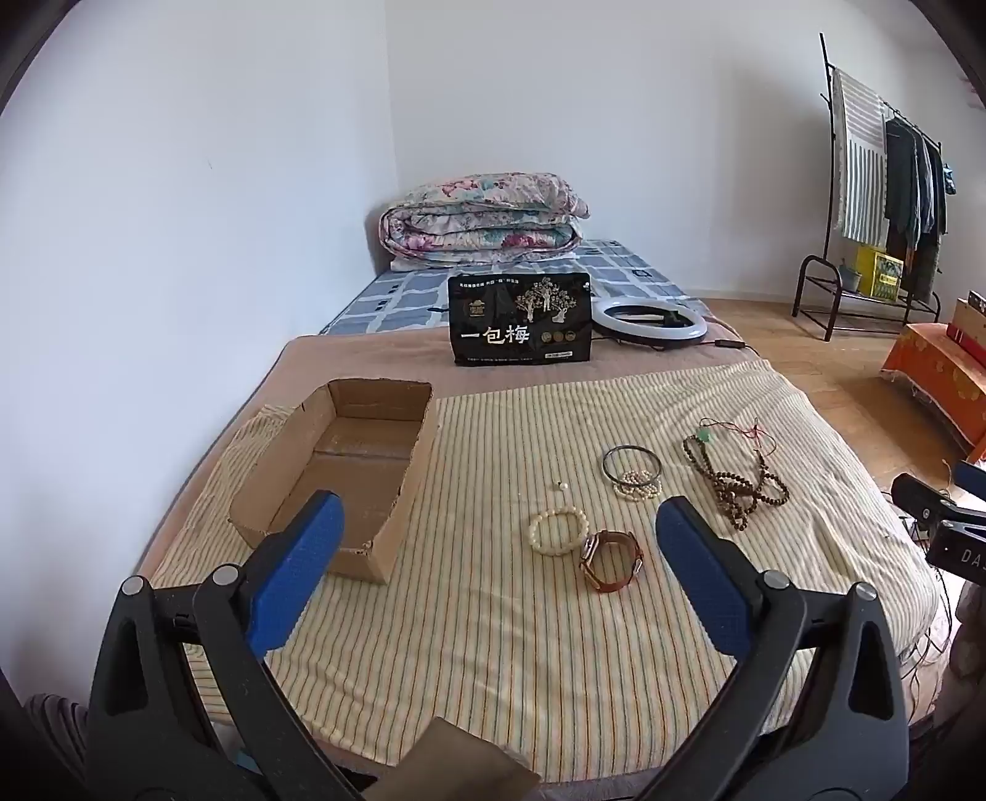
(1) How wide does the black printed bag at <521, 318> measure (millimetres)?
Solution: 152 mm wide.
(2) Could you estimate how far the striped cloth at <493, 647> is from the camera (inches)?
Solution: Looks like 10.1 in.
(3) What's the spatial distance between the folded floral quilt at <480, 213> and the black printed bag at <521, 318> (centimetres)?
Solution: Around 79.9 cm.
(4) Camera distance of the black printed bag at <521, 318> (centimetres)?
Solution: Close to 62.1 cm.
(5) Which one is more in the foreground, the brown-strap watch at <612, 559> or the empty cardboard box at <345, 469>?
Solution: the brown-strap watch
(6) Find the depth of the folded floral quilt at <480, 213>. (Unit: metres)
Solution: Estimated at 1.237 m.
